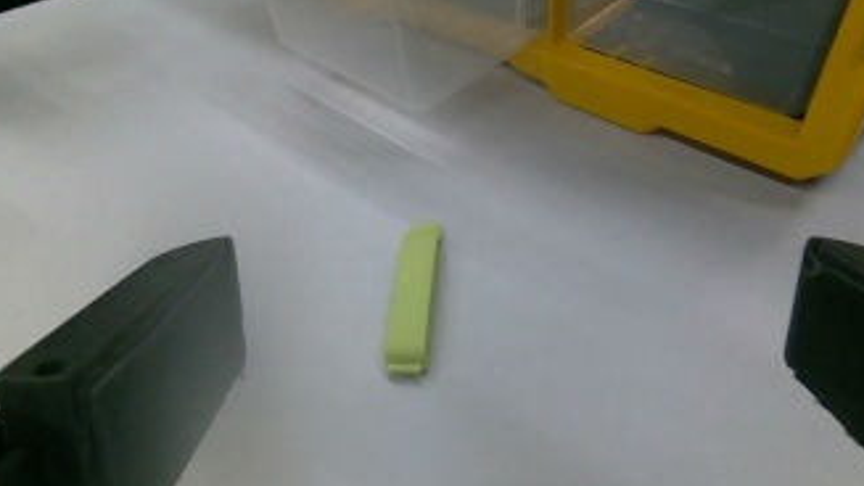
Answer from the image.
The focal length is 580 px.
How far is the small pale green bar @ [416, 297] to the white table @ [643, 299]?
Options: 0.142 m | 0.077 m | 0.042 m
0.077 m

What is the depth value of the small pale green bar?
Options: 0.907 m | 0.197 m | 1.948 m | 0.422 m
0.197 m

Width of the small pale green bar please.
0.015 m

